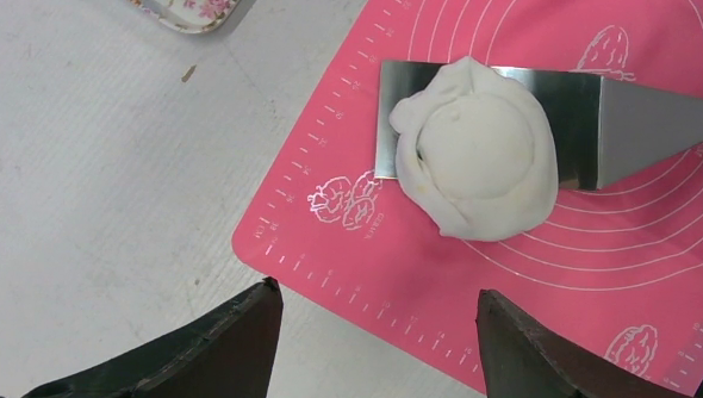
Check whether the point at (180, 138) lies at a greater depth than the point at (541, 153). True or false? true
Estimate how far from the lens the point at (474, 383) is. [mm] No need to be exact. 304 mm
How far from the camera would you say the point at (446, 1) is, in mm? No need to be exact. 315 mm
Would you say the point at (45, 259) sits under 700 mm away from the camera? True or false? true
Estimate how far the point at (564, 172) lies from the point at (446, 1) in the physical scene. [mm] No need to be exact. 124 mm
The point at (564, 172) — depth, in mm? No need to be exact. 290 mm
